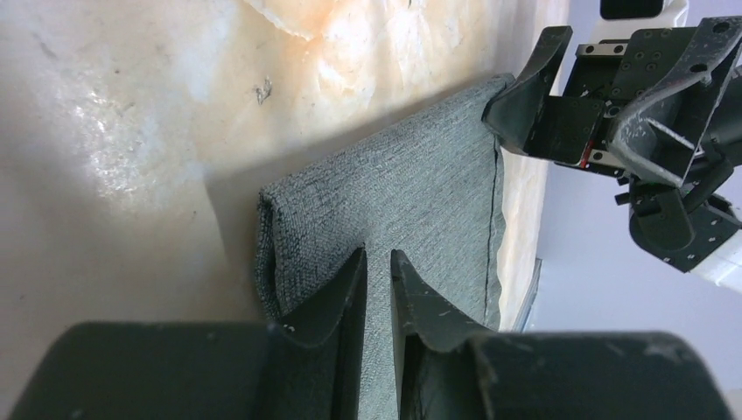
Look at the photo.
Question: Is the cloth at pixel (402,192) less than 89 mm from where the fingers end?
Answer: yes

